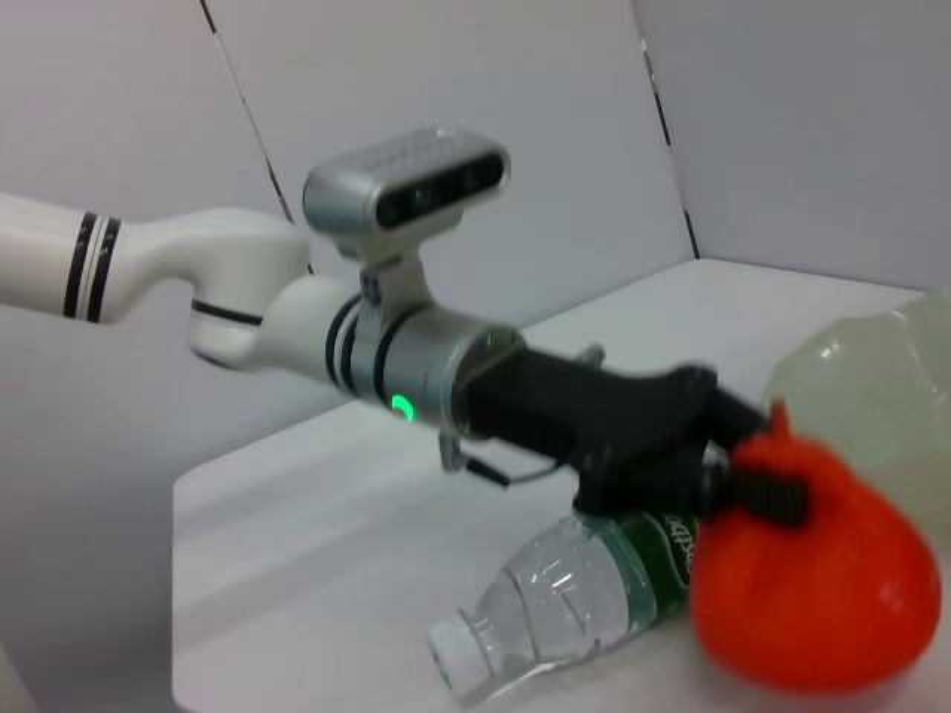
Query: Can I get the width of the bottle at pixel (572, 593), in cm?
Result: 5.7 centimetres
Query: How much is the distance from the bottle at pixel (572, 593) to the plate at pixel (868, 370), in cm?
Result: 24.5 centimetres
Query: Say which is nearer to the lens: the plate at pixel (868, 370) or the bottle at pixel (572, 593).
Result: The bottle
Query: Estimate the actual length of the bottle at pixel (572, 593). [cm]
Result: 11.4 centimetres
